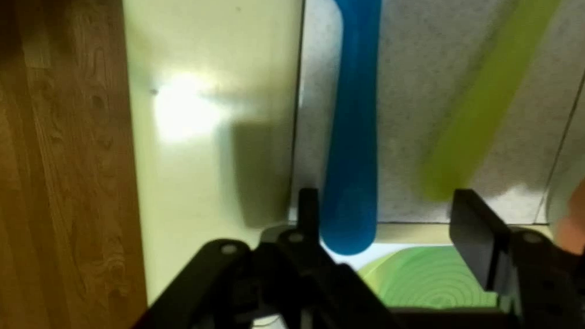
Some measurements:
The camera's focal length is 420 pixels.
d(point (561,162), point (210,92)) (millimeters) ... 143
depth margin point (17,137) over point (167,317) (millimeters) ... 965
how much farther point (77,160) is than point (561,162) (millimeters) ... 919
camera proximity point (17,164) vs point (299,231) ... point (299,231)
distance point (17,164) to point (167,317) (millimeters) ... 1191
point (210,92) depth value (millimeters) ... 142
